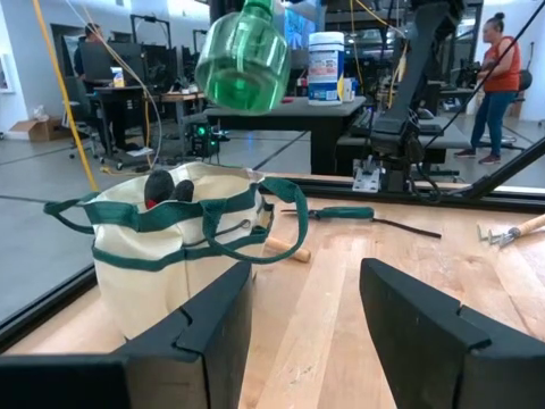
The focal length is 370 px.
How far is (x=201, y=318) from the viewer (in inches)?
2.72

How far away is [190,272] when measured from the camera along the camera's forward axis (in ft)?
1.07

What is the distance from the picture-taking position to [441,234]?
57.3 centimetres

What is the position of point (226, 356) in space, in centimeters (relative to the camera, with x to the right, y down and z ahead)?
(-0.9, 3.0, 7.2)

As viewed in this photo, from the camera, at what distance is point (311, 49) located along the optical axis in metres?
1.10

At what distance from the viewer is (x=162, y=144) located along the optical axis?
4690mm

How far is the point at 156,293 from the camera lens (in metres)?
0.33

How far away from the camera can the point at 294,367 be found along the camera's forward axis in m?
0.32

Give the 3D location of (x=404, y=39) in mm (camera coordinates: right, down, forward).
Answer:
(260, -325, 724)

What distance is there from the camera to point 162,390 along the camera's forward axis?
43 mm

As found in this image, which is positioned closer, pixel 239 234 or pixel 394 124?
pixel 239 234

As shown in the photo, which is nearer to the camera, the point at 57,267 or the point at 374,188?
the point at 374,188

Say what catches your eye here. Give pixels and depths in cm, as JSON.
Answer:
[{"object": "red-black glove", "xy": [167, 188], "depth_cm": 37.5}, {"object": "bag", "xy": [177, 243], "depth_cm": 32.0}]

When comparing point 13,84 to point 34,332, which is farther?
point 13,84

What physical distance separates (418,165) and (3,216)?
11.097 ft

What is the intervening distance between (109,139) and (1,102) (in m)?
2.88

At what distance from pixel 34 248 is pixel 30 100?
436.7 cm

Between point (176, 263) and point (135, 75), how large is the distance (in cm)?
405.1
